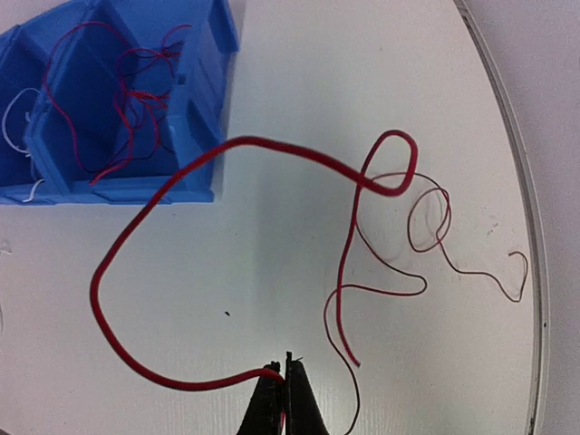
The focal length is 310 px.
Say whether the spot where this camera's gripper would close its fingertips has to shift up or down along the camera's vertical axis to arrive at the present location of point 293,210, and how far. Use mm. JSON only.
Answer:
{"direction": "up", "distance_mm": 59}

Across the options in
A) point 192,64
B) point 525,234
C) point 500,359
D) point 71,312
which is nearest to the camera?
point 192,64

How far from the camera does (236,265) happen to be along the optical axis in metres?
0.276

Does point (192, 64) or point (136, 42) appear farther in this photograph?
point (136, 42)

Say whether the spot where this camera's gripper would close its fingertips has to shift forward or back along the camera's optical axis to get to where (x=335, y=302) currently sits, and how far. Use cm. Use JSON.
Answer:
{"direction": "forward", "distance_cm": 16.8}

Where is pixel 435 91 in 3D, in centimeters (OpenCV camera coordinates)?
(16.9, -14.2, 30.0)

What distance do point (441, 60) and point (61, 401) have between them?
23.88 inches

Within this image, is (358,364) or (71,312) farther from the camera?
(71,312)

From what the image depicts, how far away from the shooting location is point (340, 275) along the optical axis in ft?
0.874

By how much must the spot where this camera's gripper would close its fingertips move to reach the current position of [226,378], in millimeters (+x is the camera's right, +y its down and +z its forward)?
(-51, 92, 160)

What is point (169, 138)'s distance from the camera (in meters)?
0.311

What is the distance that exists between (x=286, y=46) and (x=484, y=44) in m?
0.280

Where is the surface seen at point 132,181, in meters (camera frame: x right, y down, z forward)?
(-0.128, -0.031, 0.242)

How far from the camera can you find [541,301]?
250 millimetres

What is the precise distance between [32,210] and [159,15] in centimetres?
29.1

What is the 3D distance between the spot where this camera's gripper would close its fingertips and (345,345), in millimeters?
177

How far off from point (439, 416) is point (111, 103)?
18.48 inches

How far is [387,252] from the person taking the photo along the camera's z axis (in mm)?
267

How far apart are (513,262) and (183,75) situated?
339 mm

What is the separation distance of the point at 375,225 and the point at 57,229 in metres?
0.352

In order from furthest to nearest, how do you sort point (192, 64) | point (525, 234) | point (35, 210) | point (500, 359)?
point (35, 210) > point (525, 234) > point (500, 359) > point (192, 64)

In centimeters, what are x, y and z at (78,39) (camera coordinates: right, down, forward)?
(-20.5, -17.8, 22.9)

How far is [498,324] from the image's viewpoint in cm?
24.0

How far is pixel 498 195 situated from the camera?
26.8 centimetres

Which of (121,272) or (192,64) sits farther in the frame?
(121,272)

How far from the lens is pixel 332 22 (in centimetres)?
33.4

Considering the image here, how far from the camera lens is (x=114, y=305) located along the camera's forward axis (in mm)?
276
